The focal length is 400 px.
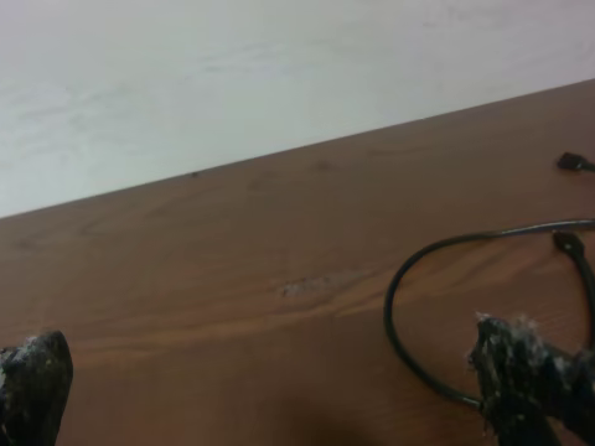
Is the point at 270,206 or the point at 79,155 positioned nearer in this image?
the point at 270,206

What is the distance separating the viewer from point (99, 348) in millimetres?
329

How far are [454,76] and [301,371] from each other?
0.497 m

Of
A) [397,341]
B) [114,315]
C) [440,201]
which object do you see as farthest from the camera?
[440,201]

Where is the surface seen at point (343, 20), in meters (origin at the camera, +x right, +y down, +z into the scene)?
(0.060, -0.267, 0.535)

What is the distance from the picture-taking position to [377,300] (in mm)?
331

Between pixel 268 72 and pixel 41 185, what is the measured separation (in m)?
0.386

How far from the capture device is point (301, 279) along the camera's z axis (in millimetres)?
367

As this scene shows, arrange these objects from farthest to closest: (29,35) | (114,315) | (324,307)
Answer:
1. (29,35)
2. (114,315)
3. (324,307)

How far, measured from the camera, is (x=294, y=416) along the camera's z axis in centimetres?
25.8

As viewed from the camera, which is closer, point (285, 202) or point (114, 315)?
point (114, 315)

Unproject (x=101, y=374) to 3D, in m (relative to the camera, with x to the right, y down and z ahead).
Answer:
(-0.156, 0.121, 0.306)

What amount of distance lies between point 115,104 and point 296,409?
18.72 inches

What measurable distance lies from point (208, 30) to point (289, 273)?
1.135 feet

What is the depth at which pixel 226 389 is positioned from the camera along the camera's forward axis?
28.1 cm

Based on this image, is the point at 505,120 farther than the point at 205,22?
Yes

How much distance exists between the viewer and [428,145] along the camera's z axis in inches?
21.50

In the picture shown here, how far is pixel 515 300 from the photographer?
312 mm

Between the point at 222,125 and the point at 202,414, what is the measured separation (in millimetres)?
419

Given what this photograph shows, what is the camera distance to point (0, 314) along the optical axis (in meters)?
0.388

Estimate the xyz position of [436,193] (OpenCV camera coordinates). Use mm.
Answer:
(149, -32, 449)

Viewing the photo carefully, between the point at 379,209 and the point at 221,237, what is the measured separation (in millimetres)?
175

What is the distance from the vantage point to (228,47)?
0.529 m
